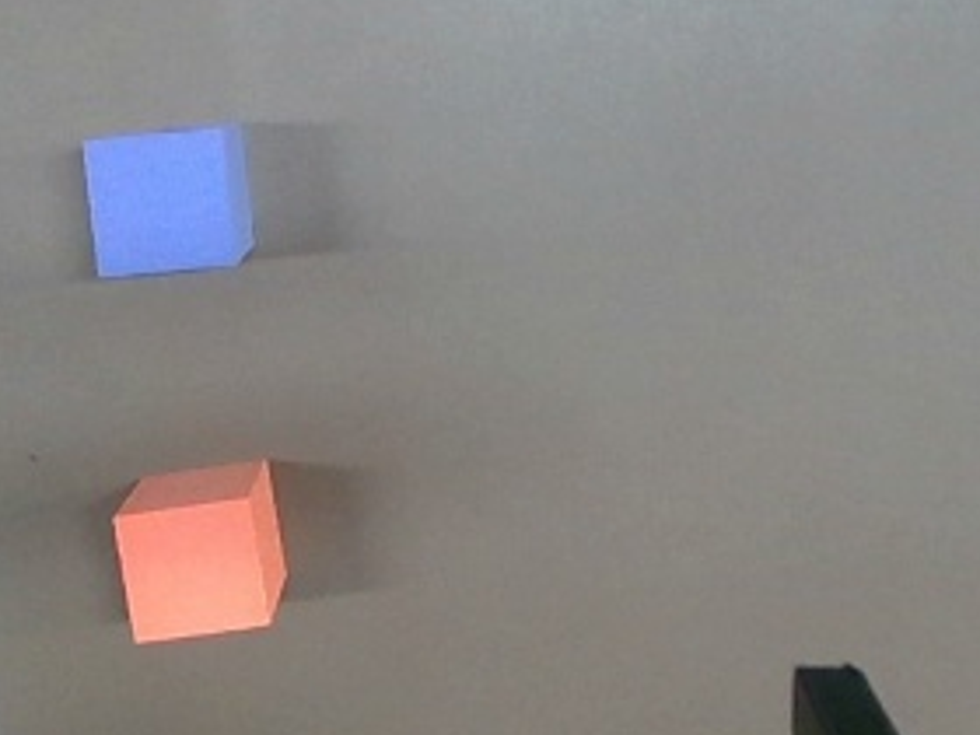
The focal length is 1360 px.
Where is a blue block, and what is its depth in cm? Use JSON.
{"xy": [169, 194], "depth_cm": 57.6}
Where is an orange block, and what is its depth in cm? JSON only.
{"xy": [201, 530], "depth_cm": 60.1}
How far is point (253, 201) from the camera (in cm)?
64.2
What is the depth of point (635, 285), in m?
0.650
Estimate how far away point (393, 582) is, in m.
0.668
